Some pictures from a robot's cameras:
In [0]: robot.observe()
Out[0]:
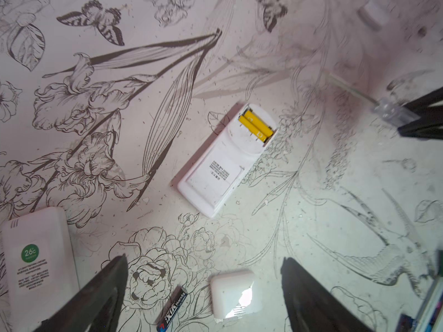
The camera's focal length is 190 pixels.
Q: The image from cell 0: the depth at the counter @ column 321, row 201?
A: 26.0 centimeters
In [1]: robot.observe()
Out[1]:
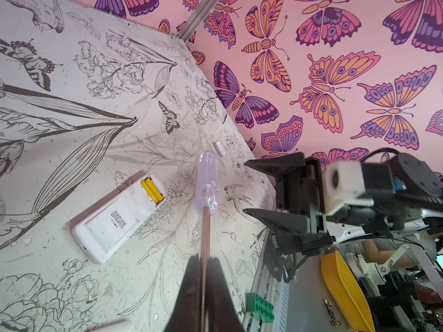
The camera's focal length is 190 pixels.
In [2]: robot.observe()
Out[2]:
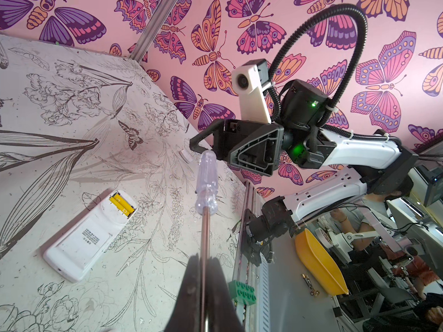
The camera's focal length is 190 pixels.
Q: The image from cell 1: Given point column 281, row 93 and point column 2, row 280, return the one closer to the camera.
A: point column 2, row 280
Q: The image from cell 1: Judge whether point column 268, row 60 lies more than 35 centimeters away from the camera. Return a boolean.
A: true
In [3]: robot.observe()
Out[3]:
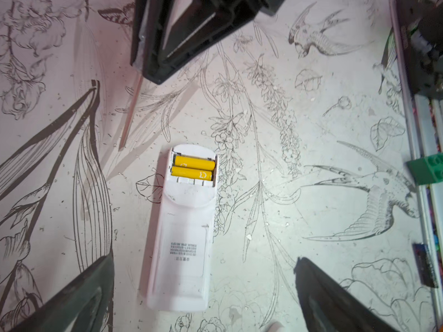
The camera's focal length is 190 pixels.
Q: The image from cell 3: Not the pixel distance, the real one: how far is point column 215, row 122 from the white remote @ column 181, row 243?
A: 13.5 centimeters
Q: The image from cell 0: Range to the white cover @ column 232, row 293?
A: 20.4 centimeters
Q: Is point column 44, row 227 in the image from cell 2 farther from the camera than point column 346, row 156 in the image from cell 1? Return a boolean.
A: false
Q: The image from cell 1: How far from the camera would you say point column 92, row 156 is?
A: 27.1 centimeters
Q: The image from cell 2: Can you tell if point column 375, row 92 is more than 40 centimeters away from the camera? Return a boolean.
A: true
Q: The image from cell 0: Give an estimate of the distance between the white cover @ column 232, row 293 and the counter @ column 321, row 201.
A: 15.6 centimeters
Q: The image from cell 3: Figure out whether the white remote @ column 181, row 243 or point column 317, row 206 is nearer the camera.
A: the white remote @ column 181, row 243
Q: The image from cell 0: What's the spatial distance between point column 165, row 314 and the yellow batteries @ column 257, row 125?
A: 23.1 centimeters
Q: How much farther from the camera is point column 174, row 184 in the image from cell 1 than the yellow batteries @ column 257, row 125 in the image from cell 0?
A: 13.3 centimeters
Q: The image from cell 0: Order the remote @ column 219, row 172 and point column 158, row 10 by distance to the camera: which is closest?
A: the remote @ column 219, row 172
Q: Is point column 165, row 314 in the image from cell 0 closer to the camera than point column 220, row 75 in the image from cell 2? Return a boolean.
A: true
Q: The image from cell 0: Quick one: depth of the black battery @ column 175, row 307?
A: 19.3 centimeters
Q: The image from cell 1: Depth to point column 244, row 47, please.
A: 72.7 centimeters
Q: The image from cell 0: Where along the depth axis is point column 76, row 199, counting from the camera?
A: 19.9 centimeters
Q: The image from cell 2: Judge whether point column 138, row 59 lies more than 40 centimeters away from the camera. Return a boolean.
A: true
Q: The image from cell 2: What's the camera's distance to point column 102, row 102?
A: 45.6 centimeters
